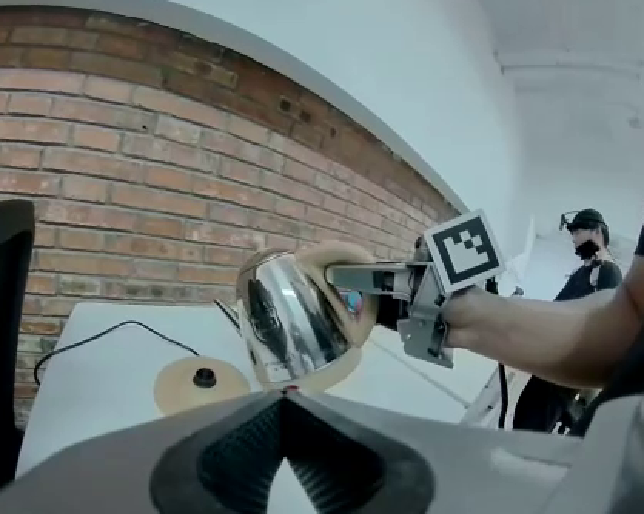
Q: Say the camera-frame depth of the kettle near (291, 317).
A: 26.9 centimetres.
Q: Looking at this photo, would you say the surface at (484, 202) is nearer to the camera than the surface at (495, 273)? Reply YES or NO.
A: NO.
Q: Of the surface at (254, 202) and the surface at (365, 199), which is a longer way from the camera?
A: The surface at (365, 199).
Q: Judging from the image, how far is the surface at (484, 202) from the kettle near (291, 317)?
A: 186.7 centimetres.
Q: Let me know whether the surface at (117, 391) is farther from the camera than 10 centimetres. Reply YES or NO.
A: YES.
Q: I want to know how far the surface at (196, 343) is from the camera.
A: 43.1 centimetres.
